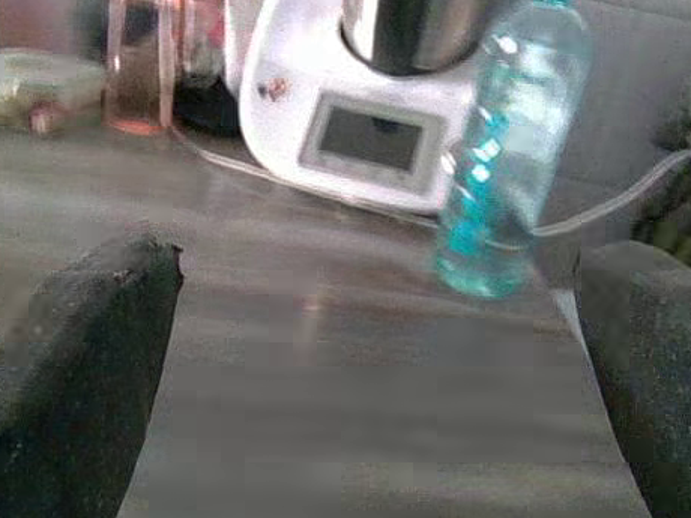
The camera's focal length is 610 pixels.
| the surface at (134, 39) vs the surface at (631, 295) nearer camera | The surface at (631, 295) |
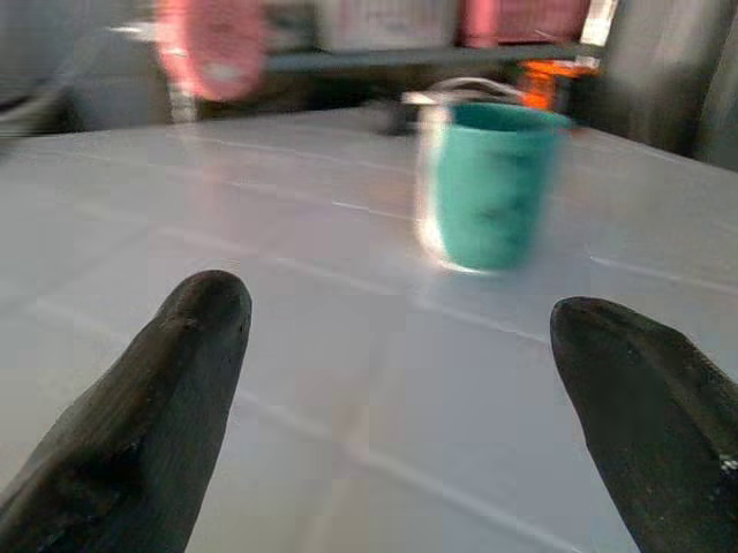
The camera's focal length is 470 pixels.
| the surface at (484, 336) vs the surface at (284, 227) nearer camera | The surface at (484, 336) |
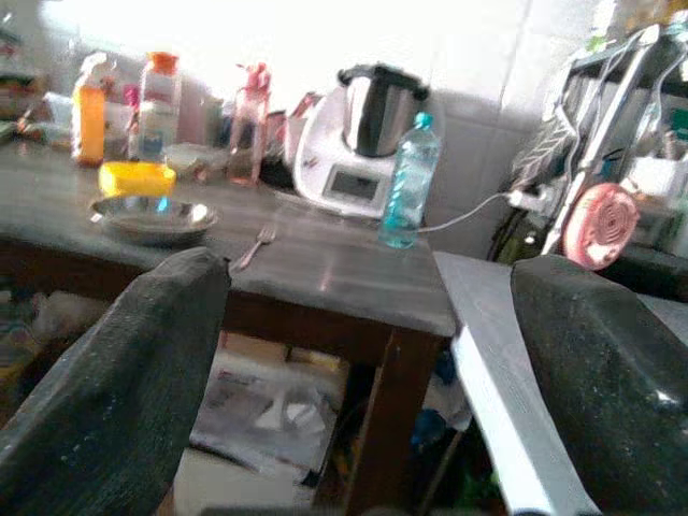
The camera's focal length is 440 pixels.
| the surface at (359, 144) vs the surface at (235, 51) nearer camera | The surface at (359, 144) |
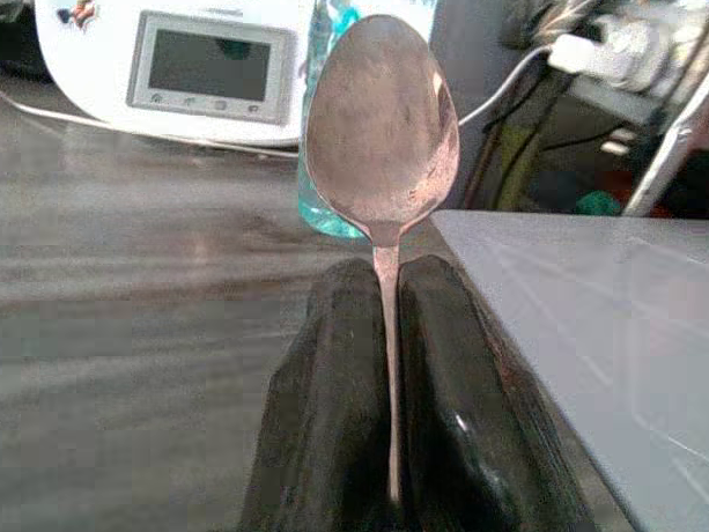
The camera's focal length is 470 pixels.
| the surface at (213, 514) vs the surface at (281, 133) nearer camera | The surface at (213, 514) |
